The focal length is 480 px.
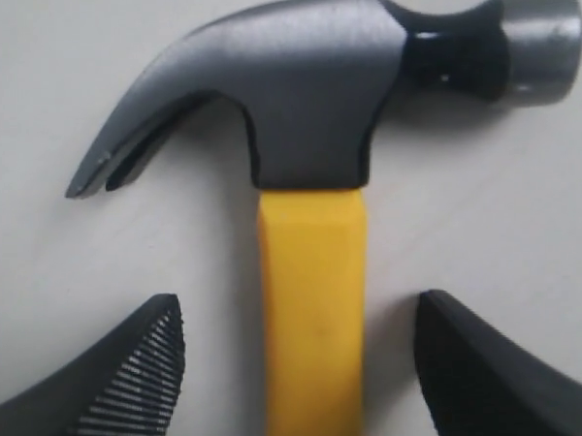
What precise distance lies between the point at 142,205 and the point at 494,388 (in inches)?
3.82

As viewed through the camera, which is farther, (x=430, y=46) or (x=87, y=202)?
(x=87, y=202)

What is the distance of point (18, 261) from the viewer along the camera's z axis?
0.146 meters

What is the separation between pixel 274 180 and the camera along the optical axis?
10.1 cm

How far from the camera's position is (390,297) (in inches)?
4.96

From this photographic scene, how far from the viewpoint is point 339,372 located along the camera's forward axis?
0.111m

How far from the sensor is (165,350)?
106 mm

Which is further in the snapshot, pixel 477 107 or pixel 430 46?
pixel 477 107

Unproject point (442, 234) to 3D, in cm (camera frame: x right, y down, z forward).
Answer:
(3.8, 0.4, 11.9)

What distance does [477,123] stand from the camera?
0.366 feet

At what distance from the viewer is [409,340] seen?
0.418 ft

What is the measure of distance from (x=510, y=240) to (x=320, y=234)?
0.049 m

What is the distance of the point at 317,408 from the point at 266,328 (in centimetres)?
2.2

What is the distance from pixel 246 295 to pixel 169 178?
3.8cm

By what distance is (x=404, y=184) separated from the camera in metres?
0.118

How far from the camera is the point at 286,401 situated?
114 mm

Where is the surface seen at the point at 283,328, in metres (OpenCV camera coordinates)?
(-0.002, 0.025, 0.110)

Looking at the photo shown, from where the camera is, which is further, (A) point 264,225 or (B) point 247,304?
(B) point 247,304

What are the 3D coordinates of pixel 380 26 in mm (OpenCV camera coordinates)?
(17, -36, 88)

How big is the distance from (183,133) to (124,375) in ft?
0.211

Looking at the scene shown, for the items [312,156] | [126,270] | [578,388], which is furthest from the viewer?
[126,270]

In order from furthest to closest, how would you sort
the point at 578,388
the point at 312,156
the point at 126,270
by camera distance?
the point at 126,270 > the point at 312,156 > the point at 578,388

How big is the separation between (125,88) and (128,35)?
1.4 centimetres
